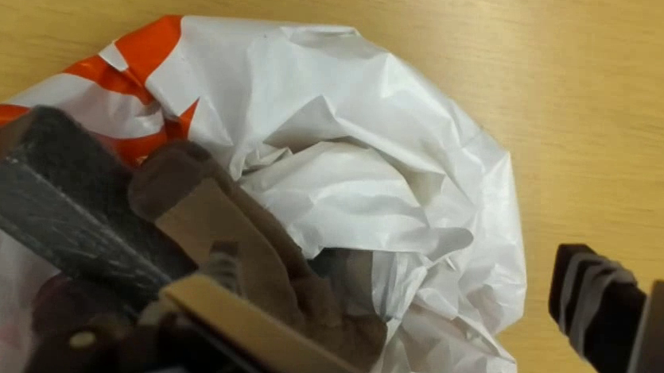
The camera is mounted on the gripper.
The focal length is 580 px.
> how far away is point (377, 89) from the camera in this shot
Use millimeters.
~236 mm
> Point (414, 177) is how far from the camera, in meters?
~0.256 m
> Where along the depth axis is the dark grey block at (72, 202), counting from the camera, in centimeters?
~17.9 cm
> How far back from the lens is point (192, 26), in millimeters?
~223 mm
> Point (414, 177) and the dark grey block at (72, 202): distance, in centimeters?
~14.0 cm
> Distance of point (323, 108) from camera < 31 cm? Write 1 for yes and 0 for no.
1
